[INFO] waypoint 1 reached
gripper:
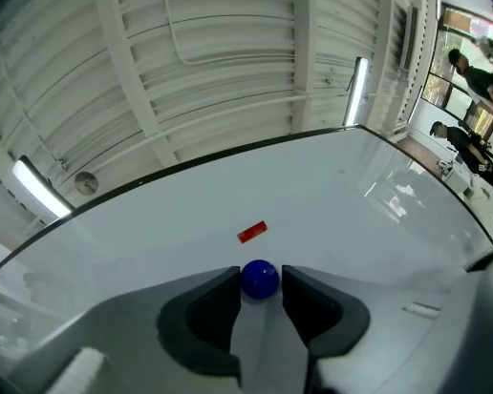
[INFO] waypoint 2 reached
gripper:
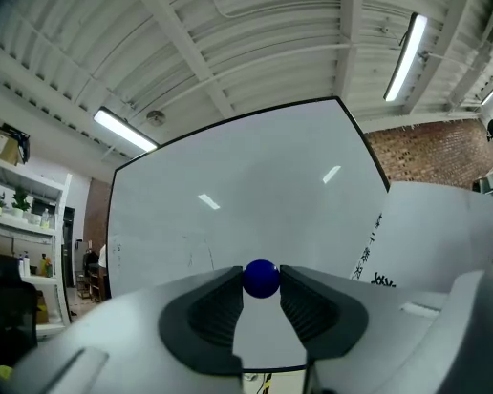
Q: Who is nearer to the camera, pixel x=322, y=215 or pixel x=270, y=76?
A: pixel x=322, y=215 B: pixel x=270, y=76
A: A
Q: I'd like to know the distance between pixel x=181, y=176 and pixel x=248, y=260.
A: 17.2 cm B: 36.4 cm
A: B
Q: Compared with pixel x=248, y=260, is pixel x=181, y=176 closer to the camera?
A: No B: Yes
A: A
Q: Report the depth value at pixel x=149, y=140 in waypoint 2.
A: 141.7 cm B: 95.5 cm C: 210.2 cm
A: A
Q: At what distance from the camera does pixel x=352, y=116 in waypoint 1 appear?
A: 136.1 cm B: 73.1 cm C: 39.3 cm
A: A
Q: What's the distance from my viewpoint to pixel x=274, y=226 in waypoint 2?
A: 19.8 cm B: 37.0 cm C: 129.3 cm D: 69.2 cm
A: B
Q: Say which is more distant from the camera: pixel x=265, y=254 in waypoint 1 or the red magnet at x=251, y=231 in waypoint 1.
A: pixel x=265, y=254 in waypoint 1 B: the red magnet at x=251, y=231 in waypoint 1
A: B
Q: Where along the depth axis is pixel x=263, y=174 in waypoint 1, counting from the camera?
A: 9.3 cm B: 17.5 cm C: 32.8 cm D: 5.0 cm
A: B
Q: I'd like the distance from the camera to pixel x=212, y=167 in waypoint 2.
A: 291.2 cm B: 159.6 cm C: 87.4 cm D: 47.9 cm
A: D
